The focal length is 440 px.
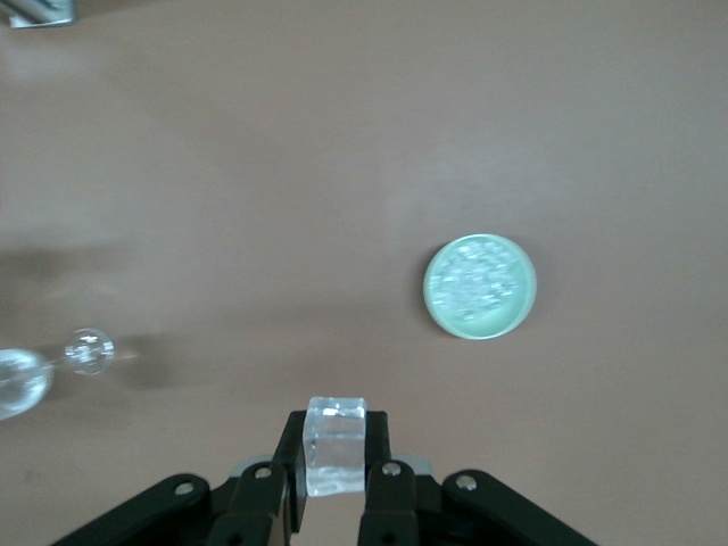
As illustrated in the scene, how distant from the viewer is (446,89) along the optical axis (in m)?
0.588

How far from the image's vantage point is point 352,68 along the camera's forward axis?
592mm

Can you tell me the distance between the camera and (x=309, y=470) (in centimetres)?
14.9

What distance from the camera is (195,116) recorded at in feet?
1.998

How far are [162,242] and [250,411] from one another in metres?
0.275

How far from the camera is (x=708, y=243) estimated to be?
587 millimetres

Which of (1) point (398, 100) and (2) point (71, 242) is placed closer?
(1) point (398, 100)

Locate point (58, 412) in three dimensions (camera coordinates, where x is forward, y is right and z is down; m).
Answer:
(0.660, -0.466, 0.208)

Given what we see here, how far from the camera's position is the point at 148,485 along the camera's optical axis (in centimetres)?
66.3

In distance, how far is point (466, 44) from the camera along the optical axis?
0.581 m

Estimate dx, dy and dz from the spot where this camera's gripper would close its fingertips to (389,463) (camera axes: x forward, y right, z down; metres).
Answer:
(-0.046, 0.017, -0.009)

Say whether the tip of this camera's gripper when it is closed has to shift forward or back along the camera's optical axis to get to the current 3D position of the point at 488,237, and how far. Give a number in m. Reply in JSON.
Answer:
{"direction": "forward", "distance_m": 0.395}

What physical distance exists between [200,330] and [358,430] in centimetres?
54.3

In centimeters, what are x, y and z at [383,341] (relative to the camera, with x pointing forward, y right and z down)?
(62.3, 2.4, 9.5)

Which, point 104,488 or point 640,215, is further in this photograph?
point 104,488

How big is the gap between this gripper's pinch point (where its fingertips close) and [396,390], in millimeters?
480

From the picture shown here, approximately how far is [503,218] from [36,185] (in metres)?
0.666

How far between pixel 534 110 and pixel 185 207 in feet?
1.629

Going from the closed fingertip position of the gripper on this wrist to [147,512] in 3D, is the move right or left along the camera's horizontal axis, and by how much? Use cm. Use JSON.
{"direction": "left", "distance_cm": 3.9}

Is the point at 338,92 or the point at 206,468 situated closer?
the point at 338,92

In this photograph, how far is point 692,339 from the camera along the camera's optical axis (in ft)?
1.968

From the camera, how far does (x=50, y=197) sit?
2.068 feet

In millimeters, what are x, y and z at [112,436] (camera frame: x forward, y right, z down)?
(659, -385, 244)

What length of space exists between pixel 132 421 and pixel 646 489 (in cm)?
75.7

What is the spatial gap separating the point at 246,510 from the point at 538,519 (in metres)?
0.065
